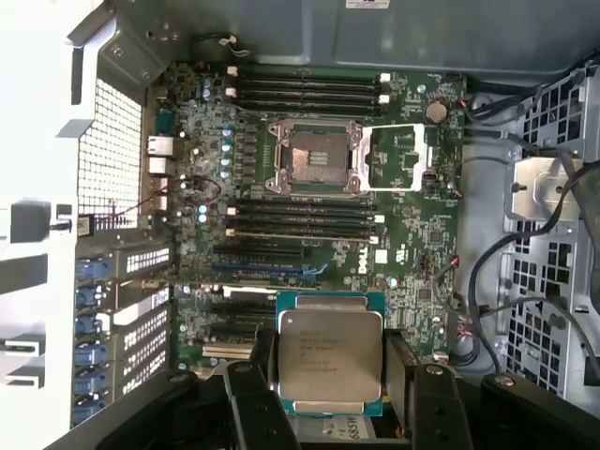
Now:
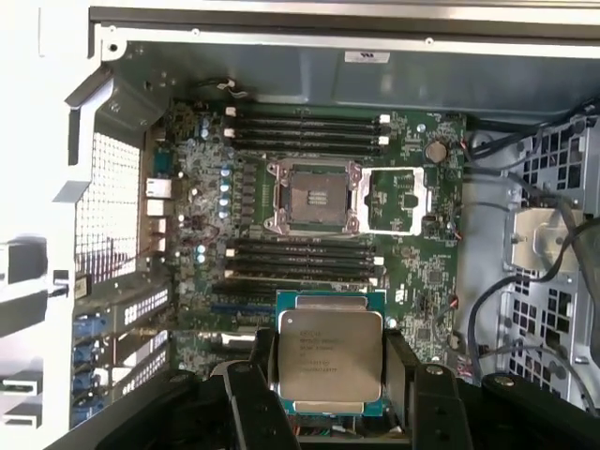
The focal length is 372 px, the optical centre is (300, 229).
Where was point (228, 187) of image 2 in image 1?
[229, 148]
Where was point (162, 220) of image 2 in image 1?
[164, 179]
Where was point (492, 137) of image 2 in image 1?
[492, 99]
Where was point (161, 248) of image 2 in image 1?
[163, 207]
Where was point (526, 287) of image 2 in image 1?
[526, 245]
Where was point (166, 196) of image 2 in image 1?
[168, 153]
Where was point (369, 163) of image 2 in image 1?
[370, 123]
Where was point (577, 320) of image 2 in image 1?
[576, 269]
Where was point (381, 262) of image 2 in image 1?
[381, 221]
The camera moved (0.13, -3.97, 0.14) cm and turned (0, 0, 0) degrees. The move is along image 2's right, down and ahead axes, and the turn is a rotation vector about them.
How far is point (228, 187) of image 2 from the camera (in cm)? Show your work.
In image 1: (229, 148)
Lens distortion: small
Without the rotation = (229, 148) rotated by (0, 0, 0) degrees = (229, 148)
Disparity in y = 148 − 187 = -39 px
Pixels from centre = 148 − 229 = -81 px
Depth = (focal length × move down − pixels from centre × move ahead) ÷ disparity = (372 × (-3.97) − (-81) × 0.14) ÷ (-39) = (-1476.84 − (-11.34)) ÷ (-39) = -1465.5 ÷ (-39) = 37.6 cm
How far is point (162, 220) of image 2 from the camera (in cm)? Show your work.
In image 1: (164, 179)
Lens distortion: small
Without the rotation = (164, 179) rotated by (0, 0, 0) degrees = (164, 179)
Disparity in y = 179 − 220 = -41 px
Pixels from centre = 179 − 229 = -50 px
Depth = (focal length × move down − pixels from centre × move ahead) ÷ disparity = (372 × (-3.97) − (-50) × 0.14) ÷ (-41) = (-1476.84 − (-7)) ÷ (-41) = -1469.84 ÷ (-41) = 35.8 cm
